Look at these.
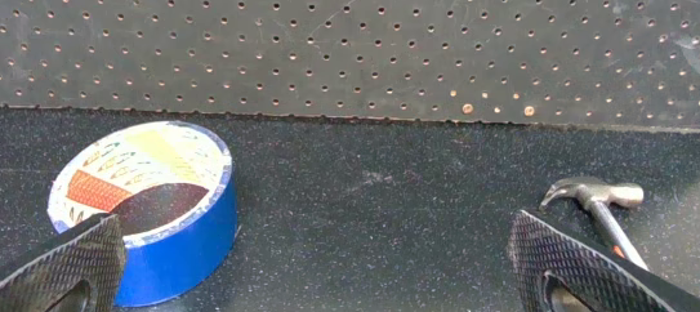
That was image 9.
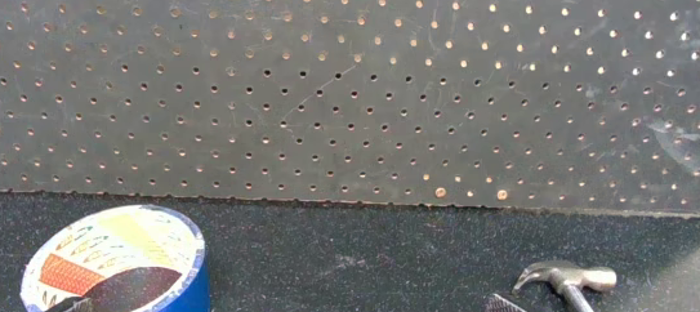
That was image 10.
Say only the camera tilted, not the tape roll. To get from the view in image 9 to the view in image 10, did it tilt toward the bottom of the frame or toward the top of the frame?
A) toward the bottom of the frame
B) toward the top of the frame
B
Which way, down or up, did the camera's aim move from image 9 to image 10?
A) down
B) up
B
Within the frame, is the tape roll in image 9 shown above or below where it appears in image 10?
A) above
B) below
A
